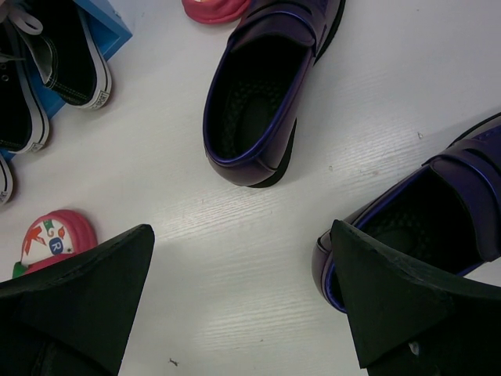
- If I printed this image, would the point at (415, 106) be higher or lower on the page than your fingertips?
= higher
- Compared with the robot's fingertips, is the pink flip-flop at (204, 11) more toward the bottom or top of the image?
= top
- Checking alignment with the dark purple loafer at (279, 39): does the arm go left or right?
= right
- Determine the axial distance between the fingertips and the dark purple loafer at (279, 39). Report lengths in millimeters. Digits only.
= 180
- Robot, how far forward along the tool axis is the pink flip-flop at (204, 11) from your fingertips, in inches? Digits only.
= 11.5
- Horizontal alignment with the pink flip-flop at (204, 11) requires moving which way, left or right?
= left
